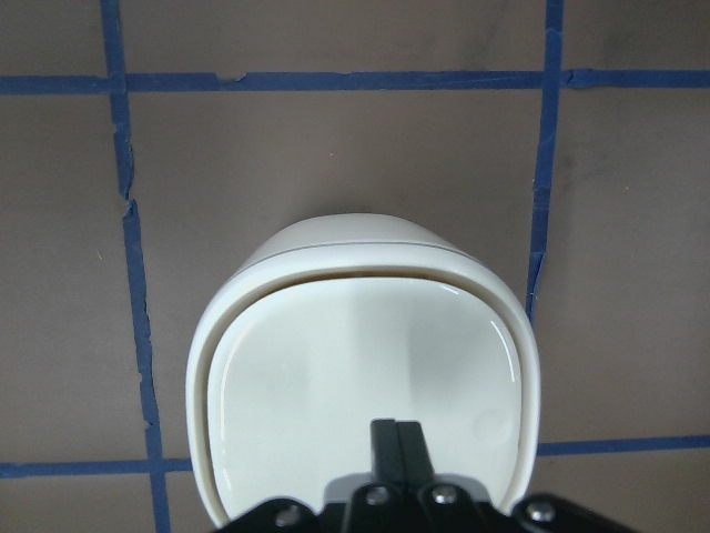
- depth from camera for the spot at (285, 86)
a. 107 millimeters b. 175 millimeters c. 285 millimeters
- c. 285 millimeters
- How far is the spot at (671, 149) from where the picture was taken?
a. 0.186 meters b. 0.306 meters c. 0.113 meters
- b. 0.306 meters
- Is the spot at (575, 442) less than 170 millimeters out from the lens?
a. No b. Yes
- a. No
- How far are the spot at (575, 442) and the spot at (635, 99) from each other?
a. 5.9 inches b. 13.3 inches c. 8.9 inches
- c. 8.9 inches
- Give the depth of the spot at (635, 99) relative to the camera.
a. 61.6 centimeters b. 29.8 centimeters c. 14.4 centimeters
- b. 29.8 centimeters
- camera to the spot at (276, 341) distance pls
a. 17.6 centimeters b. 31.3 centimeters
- a. 17.6 centimeters
